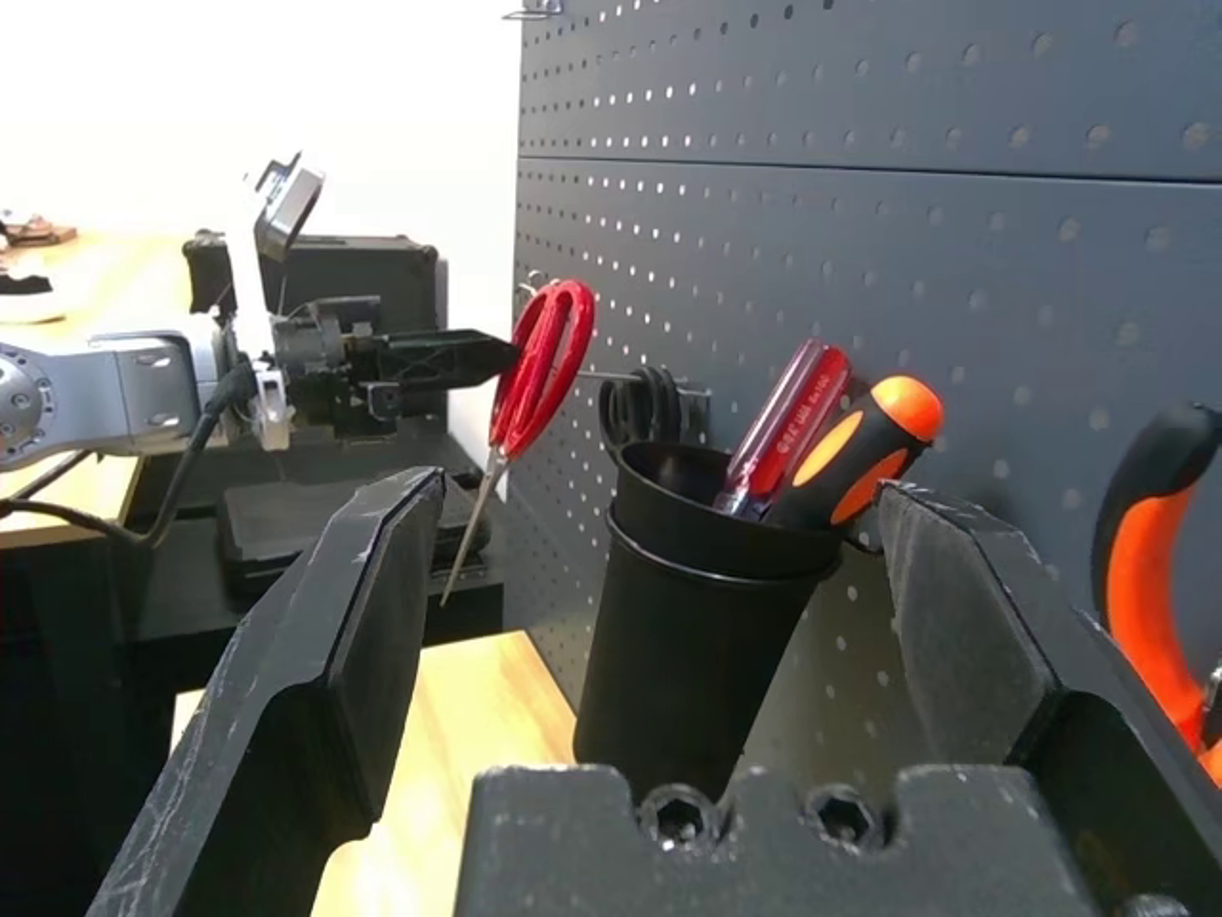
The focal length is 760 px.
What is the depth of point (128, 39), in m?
1.871
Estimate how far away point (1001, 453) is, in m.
0.240
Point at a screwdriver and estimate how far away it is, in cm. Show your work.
Location: (884, 430)
Opposite edges: (793, 528), (926, 388)
Apparent size = √((926 - 793)² + (528 - 388)²) = 193 px
Physical size ≈ 5.7 cm
Distance = focal length × physical size / apparent size = 760 × 5.7 / 193 = 22.4 cm
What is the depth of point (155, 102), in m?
1.935
